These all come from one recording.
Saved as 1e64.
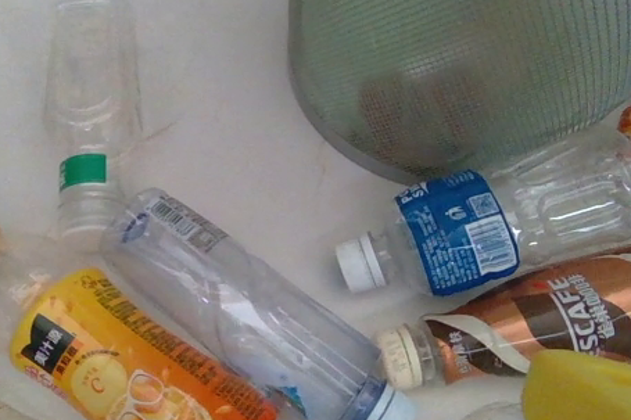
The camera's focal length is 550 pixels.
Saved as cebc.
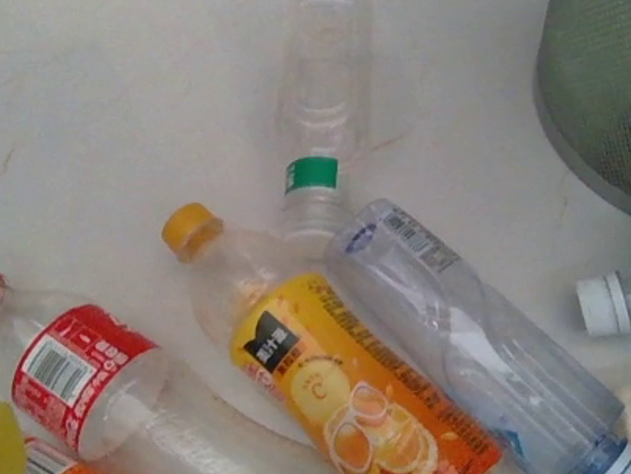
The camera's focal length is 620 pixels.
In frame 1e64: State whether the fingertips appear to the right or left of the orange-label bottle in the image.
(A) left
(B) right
B
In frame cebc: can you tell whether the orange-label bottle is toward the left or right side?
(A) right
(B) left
A
